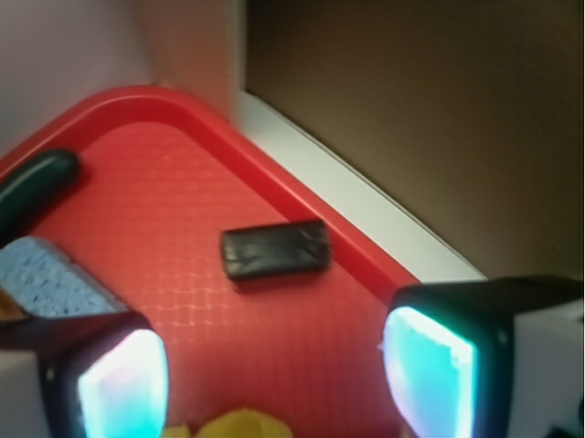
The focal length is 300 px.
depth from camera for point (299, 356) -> 156 millimeters from the camera.
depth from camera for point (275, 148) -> 200 millimeters from the camera.
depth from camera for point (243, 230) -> 137 millimeters from the camera.
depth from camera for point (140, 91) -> 187 millimeters from the camera.
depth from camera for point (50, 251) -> 142 millimeters from the camera.
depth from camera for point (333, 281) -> 173 millimeters from the camera.
